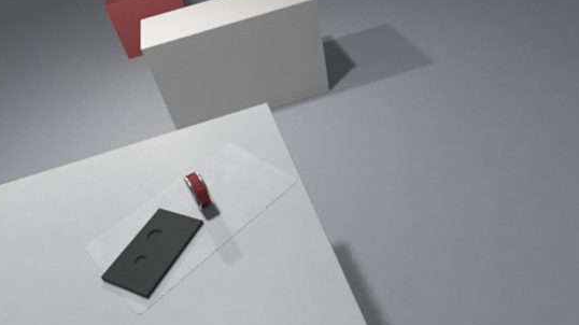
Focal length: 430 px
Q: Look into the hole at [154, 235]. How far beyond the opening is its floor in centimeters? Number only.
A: 0.4
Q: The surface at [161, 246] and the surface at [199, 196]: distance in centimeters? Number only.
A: 13.2
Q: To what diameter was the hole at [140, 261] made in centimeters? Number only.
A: 2.8
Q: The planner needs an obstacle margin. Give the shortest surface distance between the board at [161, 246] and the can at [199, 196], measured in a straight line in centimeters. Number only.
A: 2.2
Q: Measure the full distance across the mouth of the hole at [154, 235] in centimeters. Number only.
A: 3.5
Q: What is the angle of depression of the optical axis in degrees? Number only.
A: 41
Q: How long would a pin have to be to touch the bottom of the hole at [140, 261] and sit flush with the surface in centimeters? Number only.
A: 0.4
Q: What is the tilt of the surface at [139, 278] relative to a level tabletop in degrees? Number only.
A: 0
